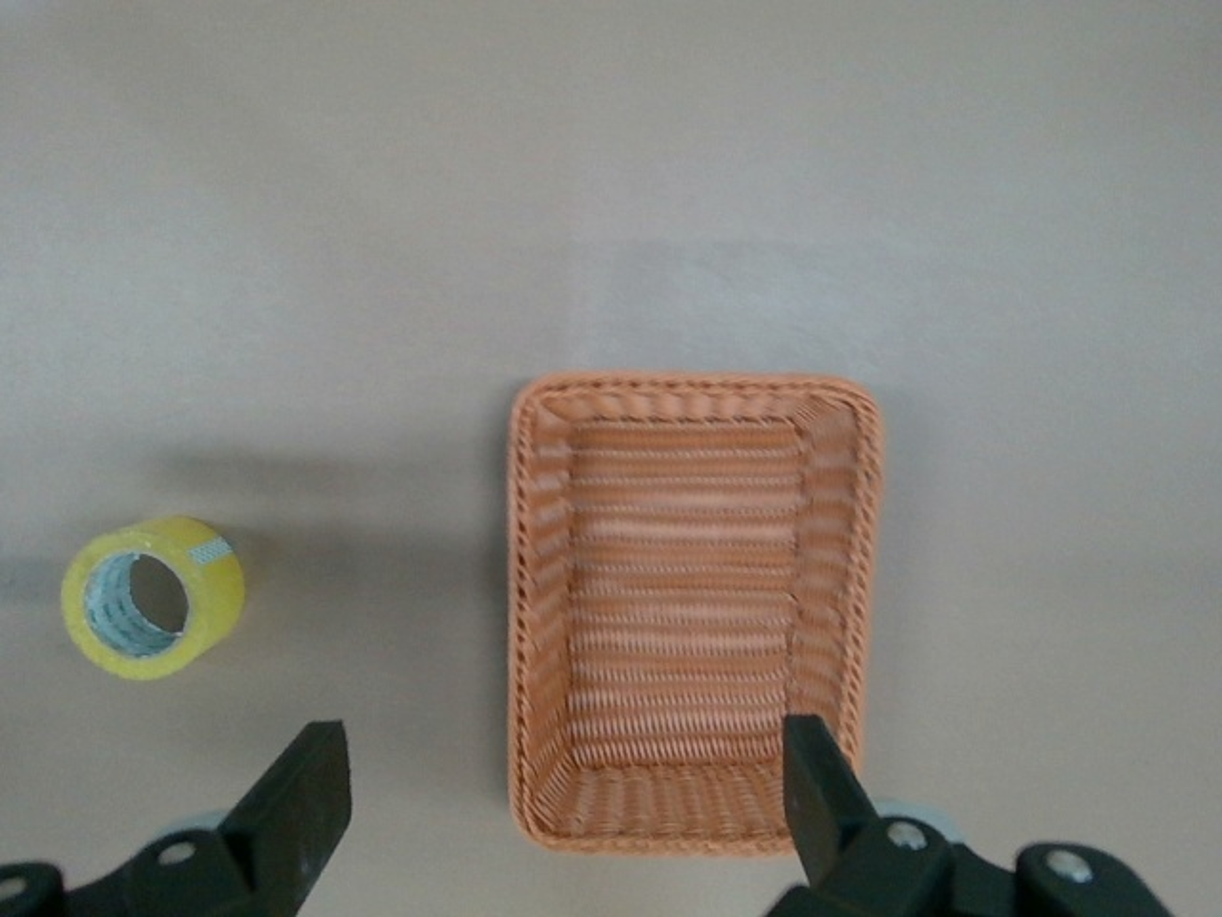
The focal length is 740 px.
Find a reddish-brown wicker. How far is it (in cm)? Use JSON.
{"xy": [694, 514], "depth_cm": 55.1}
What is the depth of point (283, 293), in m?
0.541
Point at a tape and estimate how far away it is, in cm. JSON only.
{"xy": [125, 639], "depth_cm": 53.5}
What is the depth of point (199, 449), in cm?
55.7
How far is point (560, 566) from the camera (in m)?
0.545
